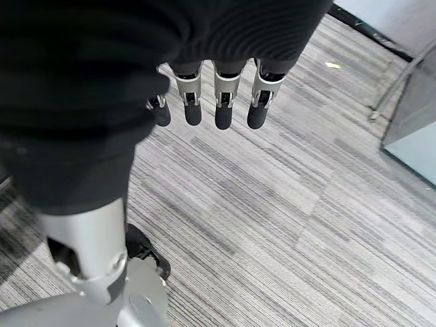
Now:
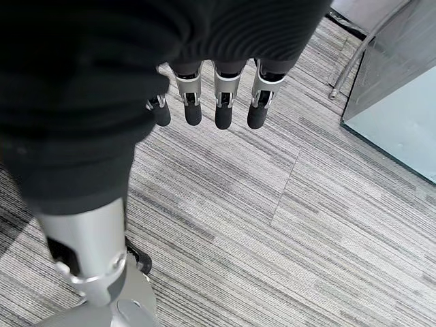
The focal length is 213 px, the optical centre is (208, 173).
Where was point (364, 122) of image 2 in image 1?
[407, 148]
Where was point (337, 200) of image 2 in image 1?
[371, 230]
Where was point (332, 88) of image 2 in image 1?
[372, 111]
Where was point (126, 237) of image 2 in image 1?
[149, 241]
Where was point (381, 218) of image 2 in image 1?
[421, 255]
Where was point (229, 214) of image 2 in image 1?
[251, 231]
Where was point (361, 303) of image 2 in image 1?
out of view
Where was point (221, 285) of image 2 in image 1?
[236, 304]
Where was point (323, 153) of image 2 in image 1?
[359, 178]
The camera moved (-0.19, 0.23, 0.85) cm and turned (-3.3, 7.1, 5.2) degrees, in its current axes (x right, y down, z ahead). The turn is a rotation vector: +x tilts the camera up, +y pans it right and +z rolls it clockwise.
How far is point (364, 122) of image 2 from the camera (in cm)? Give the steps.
Match in image 1: (407, 148)
Lens distortion: small
Without the rotation = (407, 148) rotated by (3.3, -7.1, -5.2) degrees = (361, 123)
Parallax in x = 361 − 364 = -3 px, too small to triangulate
Depth ≈ 66.8 cm
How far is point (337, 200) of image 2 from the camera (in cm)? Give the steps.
Match in image 1: (371, 230)
Lens distortion: small
Without the rotation = (371, 230) rotated by (3.3, -7.1, -5.2) degrees = (335, 201)
Parallax in x = 335 − 337 = -2 px, too small to triangulate
Depth ≈ 64.8 cm
